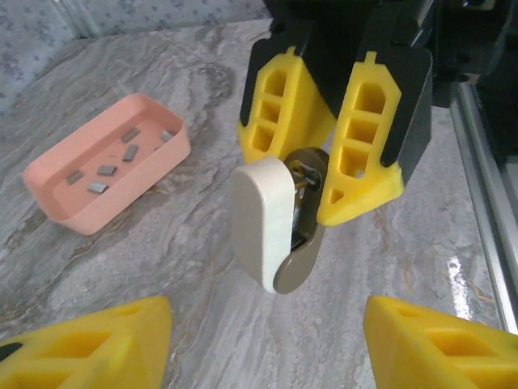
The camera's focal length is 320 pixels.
[request] Which direction and how far sideways to align the fingertips with the pink tray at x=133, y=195?
a. left: 156 mm
b. right: 156 mm
[reply] a.
[request] What is the fingertip distance to the staples?
a. 1454 mm
b. 748 mm
c. 385 mm
[reply] c.
[request] How far in front of the end effector tip, along its axis, is the pink tray?
a. 144 mm
b. 78 mm
c. 265 mm
[reply] c.
